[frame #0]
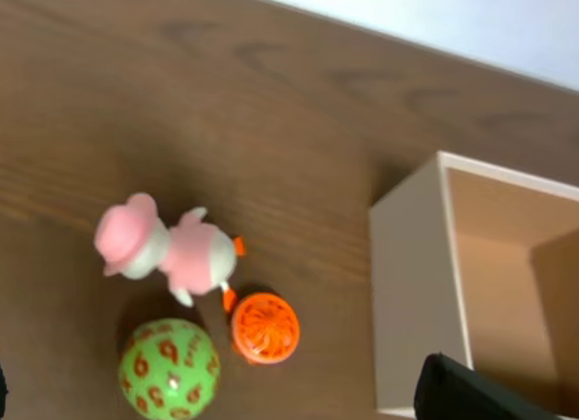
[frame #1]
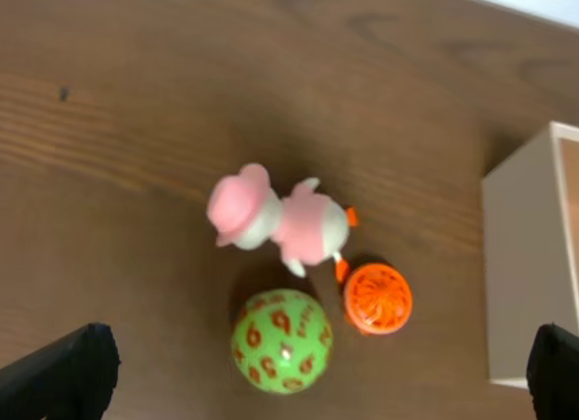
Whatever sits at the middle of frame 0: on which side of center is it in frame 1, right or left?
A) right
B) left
A
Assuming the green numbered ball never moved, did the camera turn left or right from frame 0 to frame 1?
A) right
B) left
B
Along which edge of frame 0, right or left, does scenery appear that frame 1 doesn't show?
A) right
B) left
A
